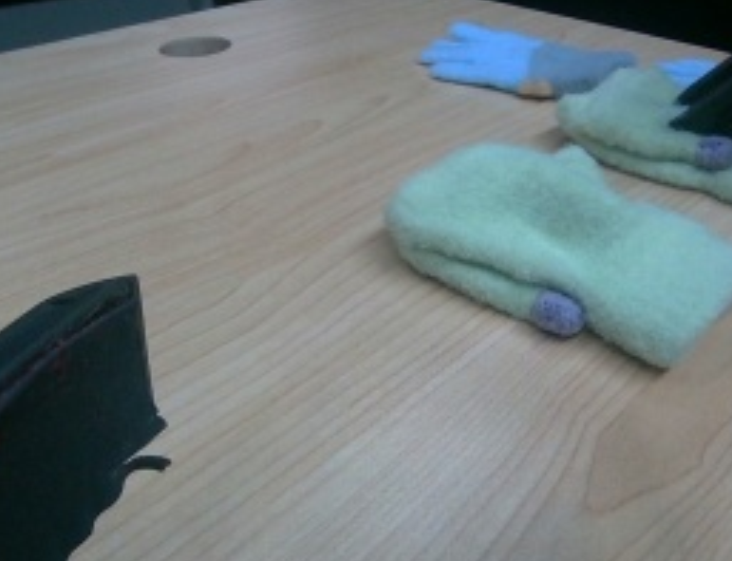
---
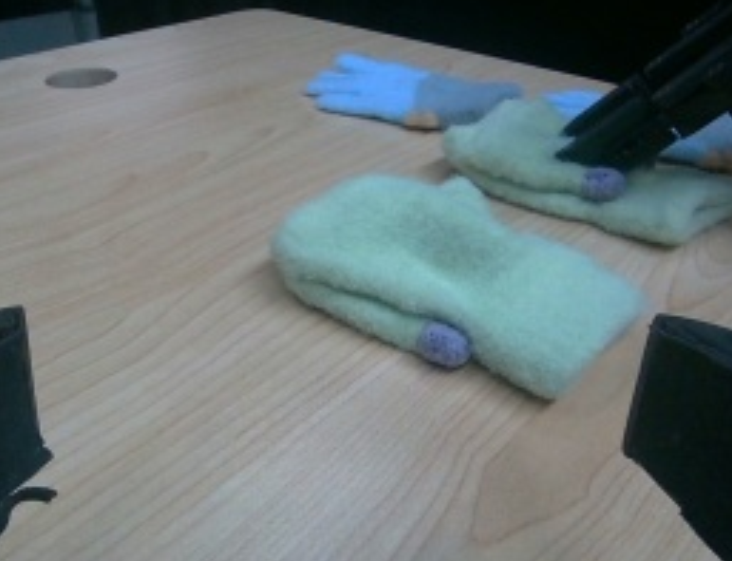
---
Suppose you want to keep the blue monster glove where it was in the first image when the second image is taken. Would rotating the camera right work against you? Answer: yes
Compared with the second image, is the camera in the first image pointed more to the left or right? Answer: left
